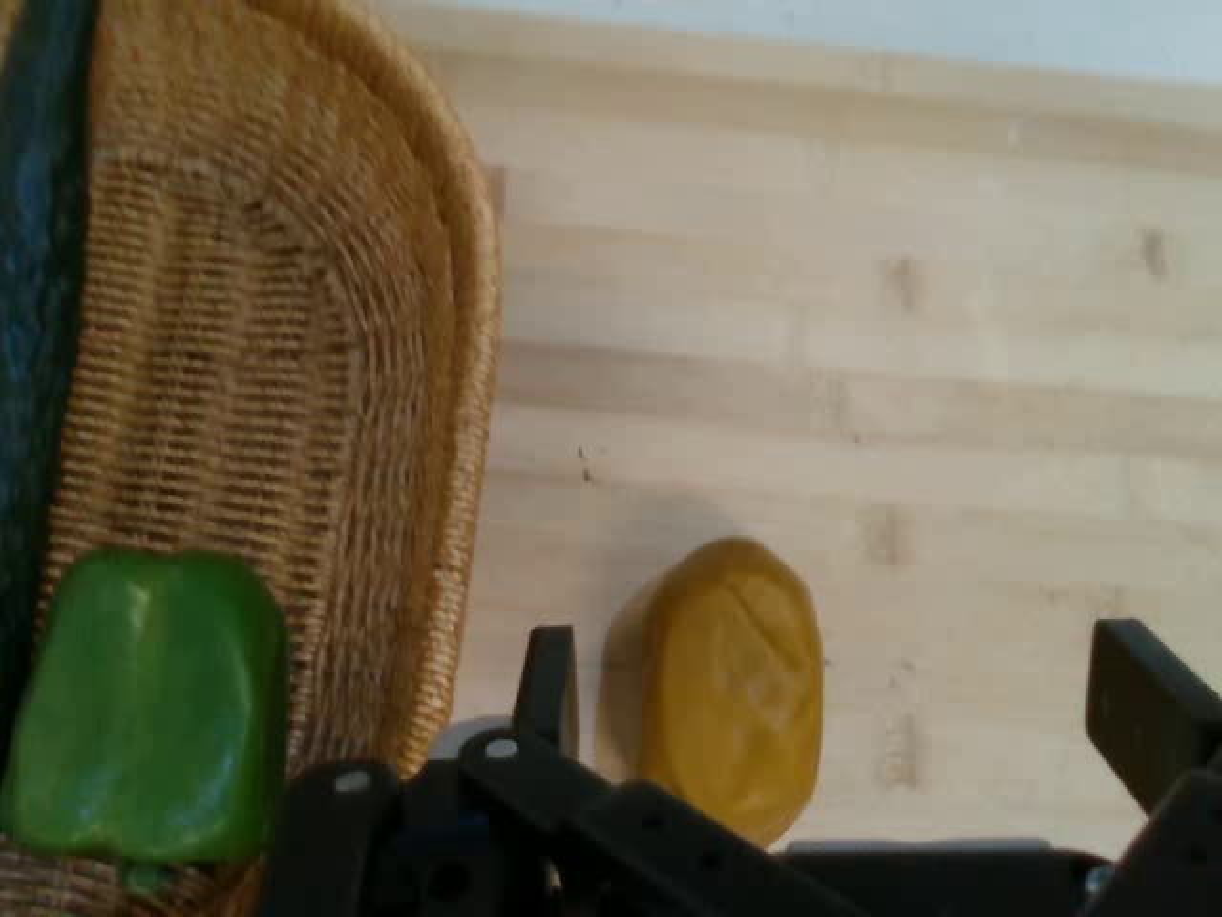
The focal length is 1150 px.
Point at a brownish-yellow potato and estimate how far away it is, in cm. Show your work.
Pixel: (732, 715)
Endpoints: (644, 689), (822, 694)
Apparent span = sqrt((822 - 644)^2 + (694 - 689)^2) = 178 px
Actual span: about 4.9 cm
Depth = focal length * actual span / apparent span = 1150 * 4.9 / 178 = 31.7 cm
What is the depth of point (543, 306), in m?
0.406
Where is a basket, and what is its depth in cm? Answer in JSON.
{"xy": [281, 390], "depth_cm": 37.8}
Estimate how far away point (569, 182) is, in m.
0.425
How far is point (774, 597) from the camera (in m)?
0.326
